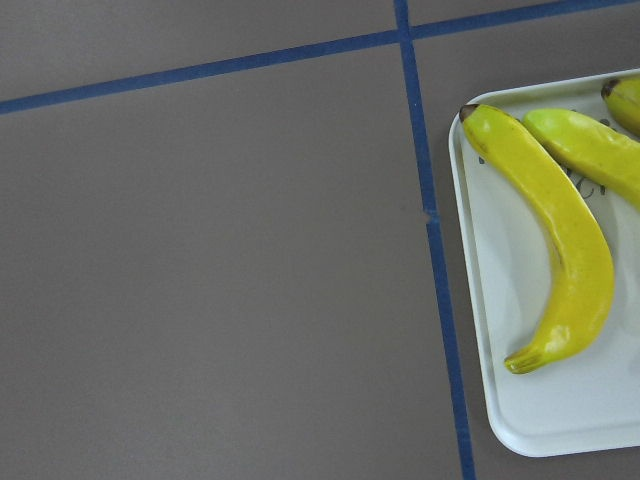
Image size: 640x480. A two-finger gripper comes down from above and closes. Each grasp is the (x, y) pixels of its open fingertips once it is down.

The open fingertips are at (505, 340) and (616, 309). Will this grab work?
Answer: No

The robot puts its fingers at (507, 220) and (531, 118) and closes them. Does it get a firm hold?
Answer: Yes

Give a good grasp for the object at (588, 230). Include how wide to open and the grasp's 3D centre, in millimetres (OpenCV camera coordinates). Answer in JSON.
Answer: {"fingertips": [[519, 236], [601, 220]], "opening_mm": 58, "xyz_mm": [171, -10, 331]}

